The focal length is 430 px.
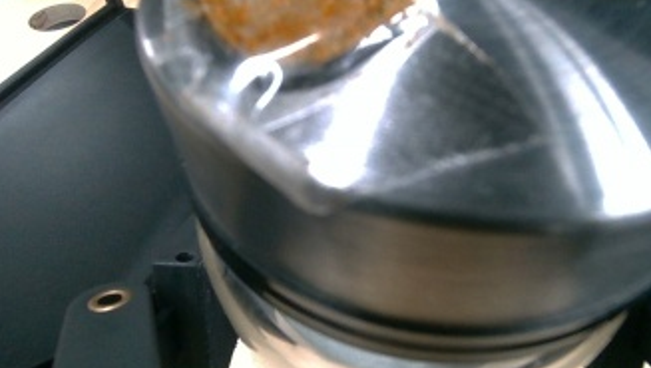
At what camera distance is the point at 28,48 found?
378mm

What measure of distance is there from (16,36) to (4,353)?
30.3 cm

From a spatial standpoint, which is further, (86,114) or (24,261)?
(86,114)

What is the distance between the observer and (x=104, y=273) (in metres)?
0.235

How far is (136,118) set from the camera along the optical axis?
0.313 metres

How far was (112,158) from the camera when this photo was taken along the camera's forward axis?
0.289m

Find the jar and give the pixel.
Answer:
(438, 176)

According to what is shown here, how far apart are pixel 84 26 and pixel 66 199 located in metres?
0.191

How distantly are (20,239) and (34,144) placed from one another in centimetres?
8.0

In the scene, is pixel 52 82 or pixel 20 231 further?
pixel 52 82

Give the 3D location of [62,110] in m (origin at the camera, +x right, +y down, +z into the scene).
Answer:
(-0.190, -0.053, 0.320)

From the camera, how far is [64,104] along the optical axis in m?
0.324

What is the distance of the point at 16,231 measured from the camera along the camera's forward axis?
0.254 meters

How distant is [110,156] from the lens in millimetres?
290

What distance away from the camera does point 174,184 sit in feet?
0.894

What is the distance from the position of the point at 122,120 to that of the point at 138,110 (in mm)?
13

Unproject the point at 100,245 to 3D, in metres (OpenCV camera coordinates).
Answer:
(-0.126, 0.035, 0.246)
